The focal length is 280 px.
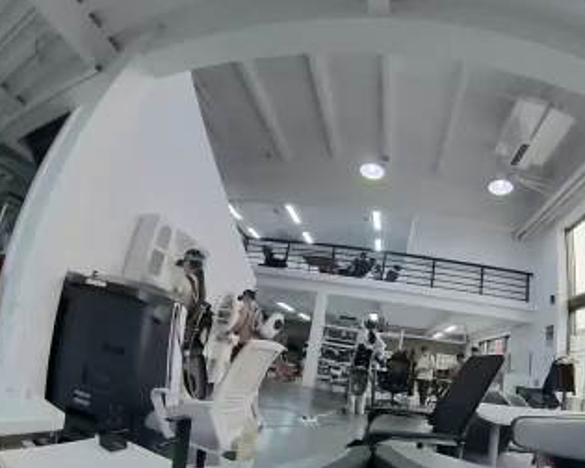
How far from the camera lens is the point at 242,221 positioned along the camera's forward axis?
8.785m

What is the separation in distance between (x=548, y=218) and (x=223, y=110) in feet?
25.958

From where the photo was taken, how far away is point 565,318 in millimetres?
3853

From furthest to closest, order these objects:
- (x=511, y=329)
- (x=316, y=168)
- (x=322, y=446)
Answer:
1. (x=316, y=168)
2. (x=511, y=329)
3. (x=322, y=446)

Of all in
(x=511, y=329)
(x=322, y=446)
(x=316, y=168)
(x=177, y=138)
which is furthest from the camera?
(x=316, y=168)

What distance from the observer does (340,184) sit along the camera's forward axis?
7377 millimetres

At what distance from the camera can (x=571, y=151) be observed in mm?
4025

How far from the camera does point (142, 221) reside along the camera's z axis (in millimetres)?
2968

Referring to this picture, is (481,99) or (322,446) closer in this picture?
(322,446)

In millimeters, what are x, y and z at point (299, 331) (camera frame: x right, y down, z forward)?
(127, 2550, 7187)

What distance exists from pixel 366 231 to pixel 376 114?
3029 millimetres

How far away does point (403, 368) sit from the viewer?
500.3 centimetres

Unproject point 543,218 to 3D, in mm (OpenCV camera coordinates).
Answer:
(5574, -721, 4905)

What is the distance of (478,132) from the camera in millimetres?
5206

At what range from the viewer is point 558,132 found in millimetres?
3689

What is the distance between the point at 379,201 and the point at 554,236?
437.3cm

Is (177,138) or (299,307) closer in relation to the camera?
(177,138)

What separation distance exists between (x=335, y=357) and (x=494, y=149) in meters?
5.954

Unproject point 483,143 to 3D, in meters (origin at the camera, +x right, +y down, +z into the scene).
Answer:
(3.998, -2.227, 5.334)

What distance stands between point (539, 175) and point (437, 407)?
6454 mm

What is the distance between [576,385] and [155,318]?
6.525 m

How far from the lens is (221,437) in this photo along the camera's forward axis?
1.023 m

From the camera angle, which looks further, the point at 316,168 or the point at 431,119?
the point at 316,168
